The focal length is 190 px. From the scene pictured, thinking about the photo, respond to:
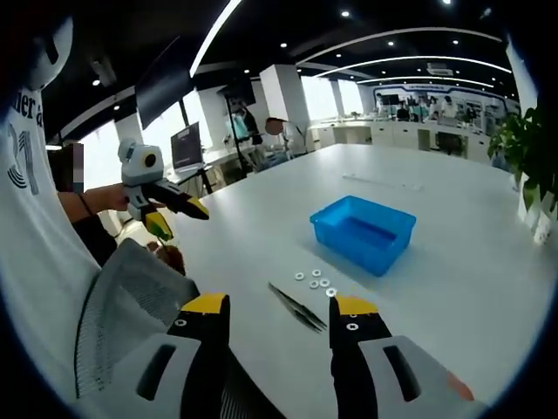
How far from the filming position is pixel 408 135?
1908mm

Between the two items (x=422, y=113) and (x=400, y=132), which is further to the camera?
(x=422, y=113)

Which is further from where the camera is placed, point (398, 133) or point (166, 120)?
point (166, 120)

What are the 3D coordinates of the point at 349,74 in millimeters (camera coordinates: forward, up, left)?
(4506, 4577, -2247)

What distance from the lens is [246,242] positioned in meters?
0.408

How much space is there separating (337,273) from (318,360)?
0.467ft

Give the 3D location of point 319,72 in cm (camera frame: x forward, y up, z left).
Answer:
(428.2, 422.5, -115.8)

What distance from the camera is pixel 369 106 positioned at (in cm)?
473.4

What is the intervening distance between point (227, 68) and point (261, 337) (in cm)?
487.3

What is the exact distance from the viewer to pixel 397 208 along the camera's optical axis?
38.6 centimetres

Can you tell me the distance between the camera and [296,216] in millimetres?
459

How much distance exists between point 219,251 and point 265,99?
463.0 cm

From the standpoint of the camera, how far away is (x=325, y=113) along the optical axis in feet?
14.969

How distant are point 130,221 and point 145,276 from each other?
179.97 inches

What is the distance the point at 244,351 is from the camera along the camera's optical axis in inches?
7.22

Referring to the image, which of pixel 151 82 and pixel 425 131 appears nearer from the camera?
pixel 151 82

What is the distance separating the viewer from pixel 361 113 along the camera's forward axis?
4.705 m

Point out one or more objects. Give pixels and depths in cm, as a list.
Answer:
- tweezers (296, 305): 23.7 cm
